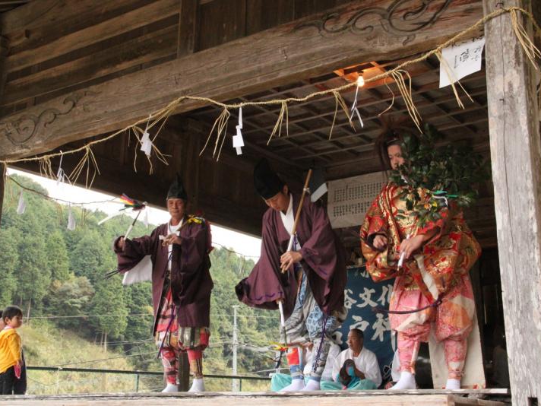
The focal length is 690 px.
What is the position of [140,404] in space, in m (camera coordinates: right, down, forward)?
(-0.82, 1.28, 4.36)

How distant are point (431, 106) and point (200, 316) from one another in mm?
3534

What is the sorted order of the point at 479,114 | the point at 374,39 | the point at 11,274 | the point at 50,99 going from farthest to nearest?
the point at 11,274
the point at 479,114
the point at 50,99
the point at 374,39

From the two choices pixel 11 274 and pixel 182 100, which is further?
pixel 11 274

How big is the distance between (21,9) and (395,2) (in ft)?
13.2

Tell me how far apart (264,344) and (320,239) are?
2031 cm

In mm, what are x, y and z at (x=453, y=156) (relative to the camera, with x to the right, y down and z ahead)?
(1255, -320, 4735)

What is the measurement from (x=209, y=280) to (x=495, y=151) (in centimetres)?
318

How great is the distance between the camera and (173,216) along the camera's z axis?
20.6 ft

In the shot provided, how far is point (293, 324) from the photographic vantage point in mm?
5134

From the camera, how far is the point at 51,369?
292 inches

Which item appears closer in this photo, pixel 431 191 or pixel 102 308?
pixel 431 191

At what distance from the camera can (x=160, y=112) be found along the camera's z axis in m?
5.30

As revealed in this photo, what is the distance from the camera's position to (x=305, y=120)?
25.7 feet

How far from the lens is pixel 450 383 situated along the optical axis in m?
4.54

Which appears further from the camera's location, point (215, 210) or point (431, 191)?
point (215, 210)

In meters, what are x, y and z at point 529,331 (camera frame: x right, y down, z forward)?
(1.23, 0.61, 3.27)

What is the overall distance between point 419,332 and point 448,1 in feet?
7.05

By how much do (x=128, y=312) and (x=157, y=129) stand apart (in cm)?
1602

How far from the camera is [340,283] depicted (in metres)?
5.05

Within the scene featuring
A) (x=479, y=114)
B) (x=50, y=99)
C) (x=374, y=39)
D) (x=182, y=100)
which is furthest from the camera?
(x=479, y=114)

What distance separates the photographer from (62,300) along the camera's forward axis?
22425 mm

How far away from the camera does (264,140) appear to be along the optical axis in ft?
28.1
